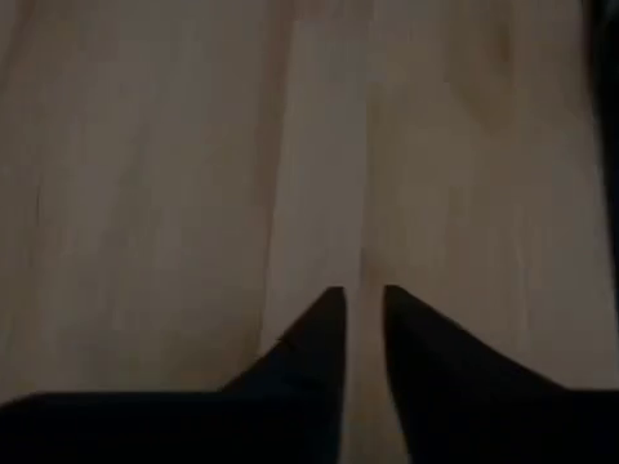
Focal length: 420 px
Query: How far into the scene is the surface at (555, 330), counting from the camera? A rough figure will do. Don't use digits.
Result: two hundred eighteen millimetres
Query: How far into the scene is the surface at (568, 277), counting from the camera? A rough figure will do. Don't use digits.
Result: two hundred twenty-seven millimetres
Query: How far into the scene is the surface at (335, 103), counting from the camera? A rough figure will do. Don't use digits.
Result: two hundred thirty-two millimetres
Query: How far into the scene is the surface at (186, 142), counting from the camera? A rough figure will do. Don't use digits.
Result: two hundred fourteen millimetres
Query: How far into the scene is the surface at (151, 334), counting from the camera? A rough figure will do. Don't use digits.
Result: one hundred ninety millimetres
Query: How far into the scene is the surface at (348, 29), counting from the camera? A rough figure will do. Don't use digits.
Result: two hundred forty-five millimetres
